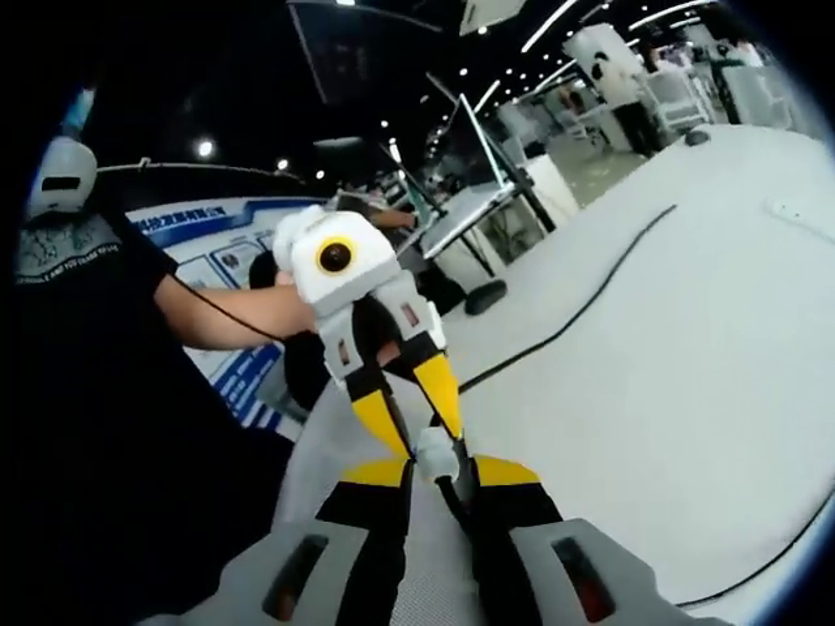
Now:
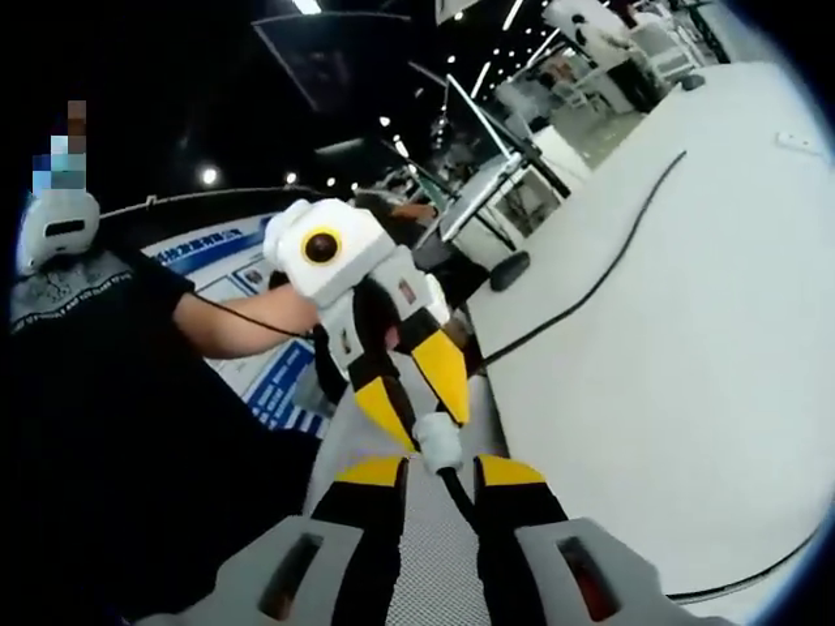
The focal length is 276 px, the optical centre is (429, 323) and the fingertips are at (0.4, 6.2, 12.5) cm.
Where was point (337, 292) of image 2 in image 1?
[338, 304]
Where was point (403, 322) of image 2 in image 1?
[406, 342]
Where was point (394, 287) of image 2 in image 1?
[397, 308]
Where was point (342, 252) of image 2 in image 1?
[352, 266]
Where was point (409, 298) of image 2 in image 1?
[411, 320]
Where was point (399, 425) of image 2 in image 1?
[397, 436]
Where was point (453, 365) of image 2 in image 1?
[449, 387]
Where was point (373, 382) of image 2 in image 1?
[372, 394]
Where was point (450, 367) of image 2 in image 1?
[447, 388]
